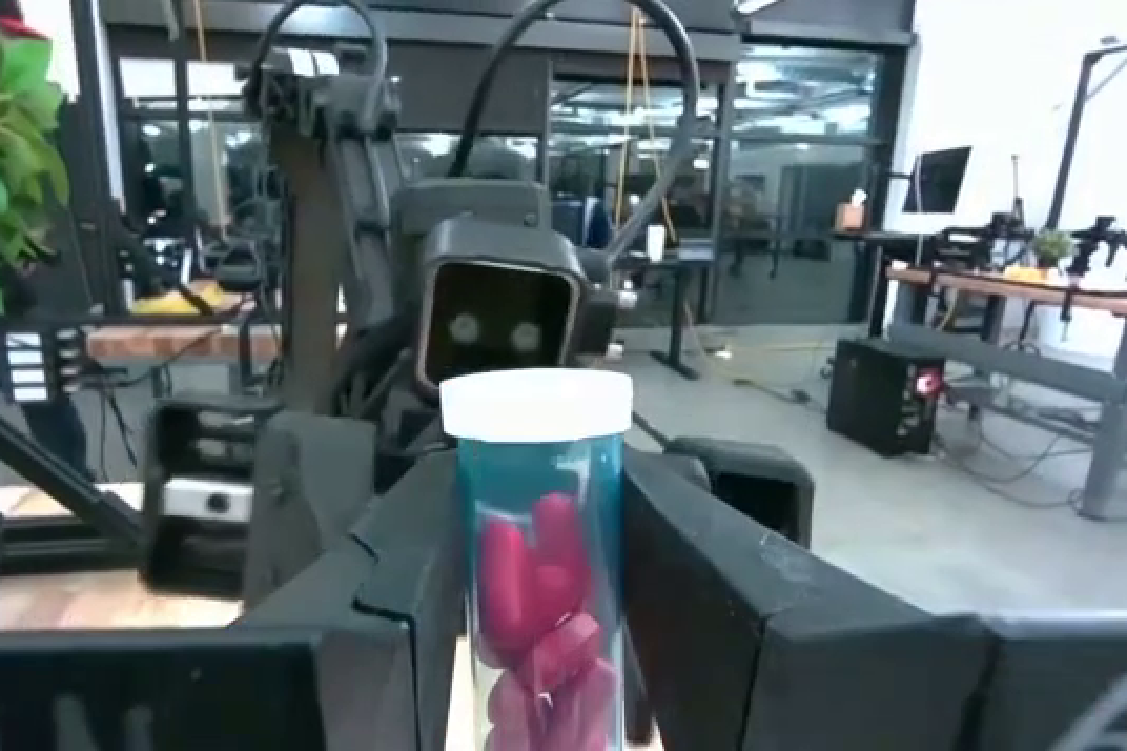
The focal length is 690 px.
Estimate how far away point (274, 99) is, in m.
0.424
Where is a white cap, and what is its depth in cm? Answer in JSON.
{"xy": [547, 404], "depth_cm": 9.0}
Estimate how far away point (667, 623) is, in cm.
7.9
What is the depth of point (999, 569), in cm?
218.8
